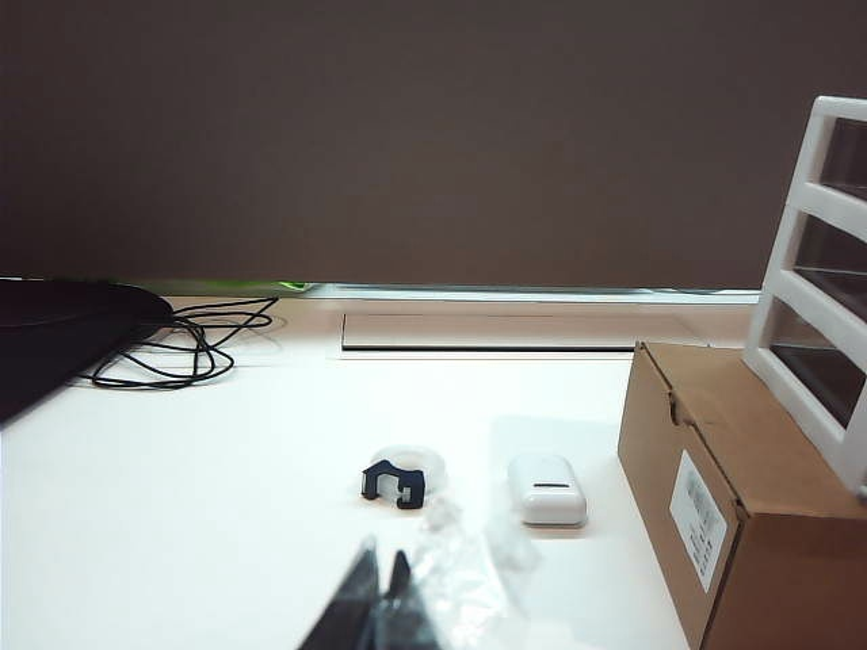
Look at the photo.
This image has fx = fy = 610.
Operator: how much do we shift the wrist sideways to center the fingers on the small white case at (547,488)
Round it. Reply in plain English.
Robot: The arm's lateral step to align the jaws with the small white case at (547,488) is 0.07 meters right.
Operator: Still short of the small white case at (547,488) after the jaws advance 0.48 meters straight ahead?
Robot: no
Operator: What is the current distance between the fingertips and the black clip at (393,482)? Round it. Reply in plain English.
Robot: The distance separating the black clip at (393,482) from the fingertips is 0.30 meters.
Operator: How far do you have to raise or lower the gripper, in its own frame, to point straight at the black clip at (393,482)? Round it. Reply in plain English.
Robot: The up/down offset of the black clip at (393,482) from the tool axis, in the gripper's own frame, is 0.19 meters down.
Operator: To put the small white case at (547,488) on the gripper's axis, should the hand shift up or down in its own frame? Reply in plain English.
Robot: For pointing at the small white case at (547,488), the required vertical shift in gripper coordinates is down.
